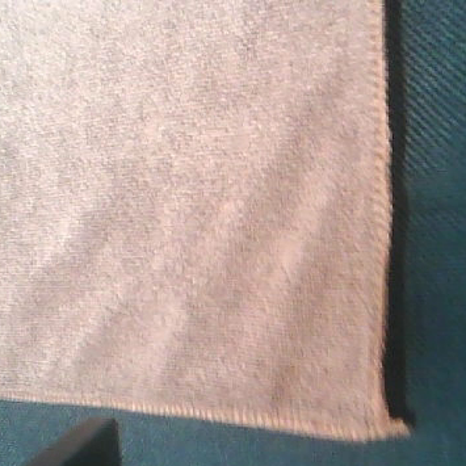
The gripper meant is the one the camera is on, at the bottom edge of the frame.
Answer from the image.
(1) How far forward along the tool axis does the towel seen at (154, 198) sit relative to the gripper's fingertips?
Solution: 11.0 centimeters
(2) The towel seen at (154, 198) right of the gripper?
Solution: no
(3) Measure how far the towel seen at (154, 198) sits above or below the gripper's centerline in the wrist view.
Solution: up: 2.4 centimeters
